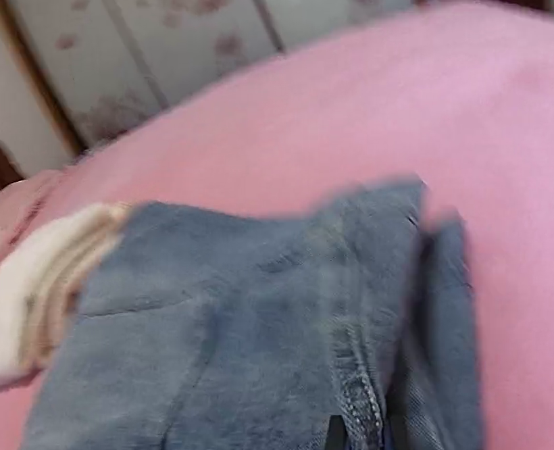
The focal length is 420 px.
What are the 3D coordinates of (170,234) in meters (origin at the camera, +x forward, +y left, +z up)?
(0.320, 0.084, -0.005)

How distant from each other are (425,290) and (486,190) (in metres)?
0.110

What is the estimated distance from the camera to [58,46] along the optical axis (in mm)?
2054

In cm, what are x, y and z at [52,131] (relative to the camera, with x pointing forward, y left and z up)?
(220.9, 136.6, 62.5)

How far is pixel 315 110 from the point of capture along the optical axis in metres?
0.598

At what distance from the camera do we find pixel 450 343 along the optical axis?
164 mm

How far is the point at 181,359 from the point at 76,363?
0.299 feet

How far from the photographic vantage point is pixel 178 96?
2.207m

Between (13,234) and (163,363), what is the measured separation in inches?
56.81

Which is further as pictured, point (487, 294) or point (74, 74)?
point (74, 74)

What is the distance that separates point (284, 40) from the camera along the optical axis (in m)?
1.981

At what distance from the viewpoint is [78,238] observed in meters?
0.491

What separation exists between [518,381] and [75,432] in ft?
0.691

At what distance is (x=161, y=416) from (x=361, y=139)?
34.6 cm

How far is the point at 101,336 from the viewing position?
0.232 metres

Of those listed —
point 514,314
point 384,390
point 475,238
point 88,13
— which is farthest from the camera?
point 88,13

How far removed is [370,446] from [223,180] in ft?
1.480

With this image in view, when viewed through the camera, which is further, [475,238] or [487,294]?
[475,238]

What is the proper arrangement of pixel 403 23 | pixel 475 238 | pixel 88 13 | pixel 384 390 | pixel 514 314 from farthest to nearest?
pixel 88 13 → pixel 403 23 → pixel 475 238 → pixel 514 314 → pixel 384 390

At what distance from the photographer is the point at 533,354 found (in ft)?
0.490

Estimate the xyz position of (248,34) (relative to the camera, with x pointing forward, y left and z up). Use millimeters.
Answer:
(1982, 188, 987)

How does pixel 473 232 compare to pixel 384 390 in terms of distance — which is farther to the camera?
pixel 473 232

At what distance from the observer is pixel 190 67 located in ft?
6.925
